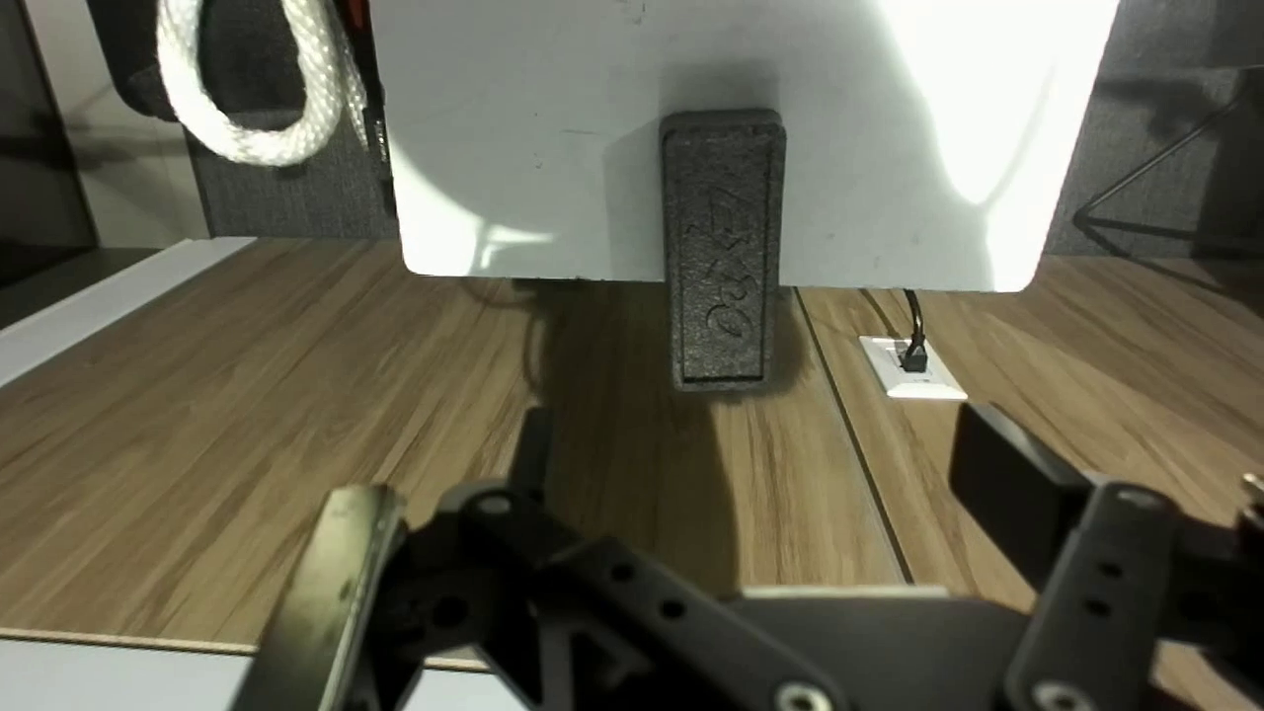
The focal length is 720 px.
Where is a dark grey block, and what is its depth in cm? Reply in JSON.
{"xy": [722, 144], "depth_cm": 28.8}
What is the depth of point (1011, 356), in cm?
88.5
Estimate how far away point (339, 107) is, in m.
0.360
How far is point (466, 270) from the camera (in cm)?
36.1
